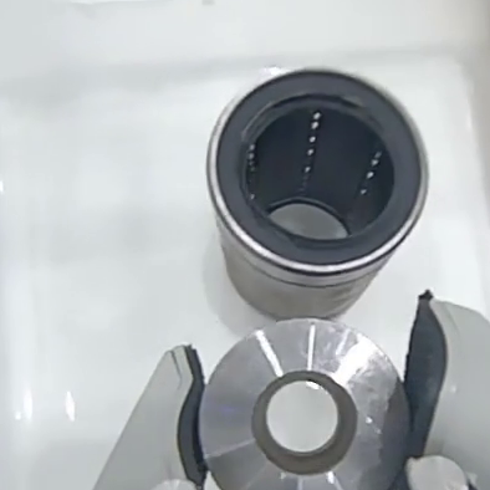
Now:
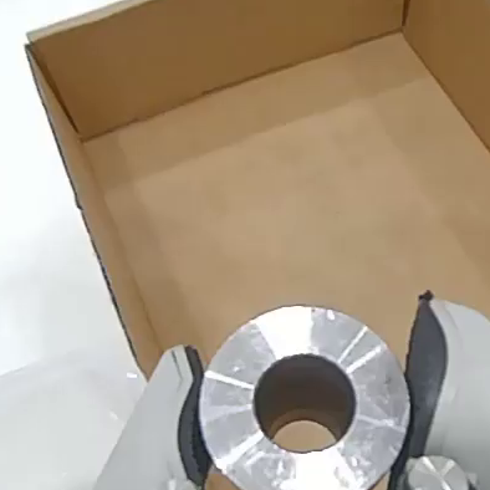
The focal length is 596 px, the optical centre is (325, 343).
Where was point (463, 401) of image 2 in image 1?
moved
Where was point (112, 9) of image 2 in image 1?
out of view
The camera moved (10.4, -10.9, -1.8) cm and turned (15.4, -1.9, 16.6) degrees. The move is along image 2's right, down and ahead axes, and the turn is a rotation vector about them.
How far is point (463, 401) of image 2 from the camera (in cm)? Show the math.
Match in image 1: it moved, so can't triangulate
Depth by eye: about 10.1 cm
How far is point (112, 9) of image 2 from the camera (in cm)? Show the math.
Match in image 1: out of view, so can't triangulate
Depth by eye: about 27.6 cm
